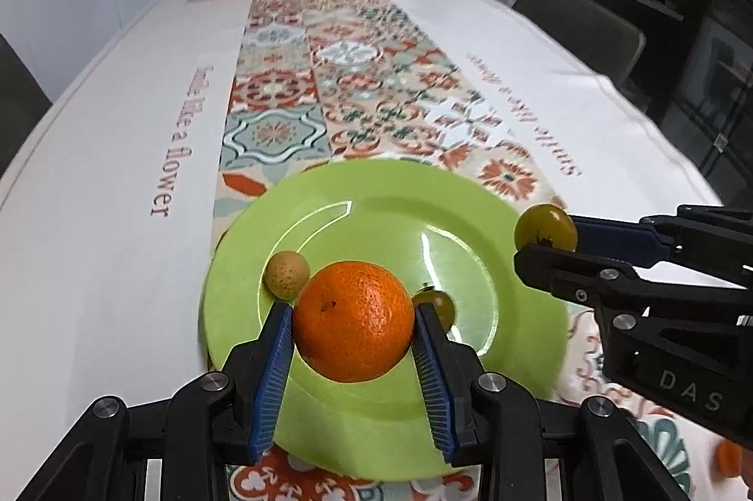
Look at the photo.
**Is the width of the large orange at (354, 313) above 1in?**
yes

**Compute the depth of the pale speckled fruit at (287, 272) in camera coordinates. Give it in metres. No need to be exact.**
0.21m

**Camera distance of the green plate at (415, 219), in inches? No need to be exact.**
10in

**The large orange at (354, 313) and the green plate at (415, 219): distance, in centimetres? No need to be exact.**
16cm

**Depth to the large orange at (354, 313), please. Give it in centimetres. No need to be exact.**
11cm

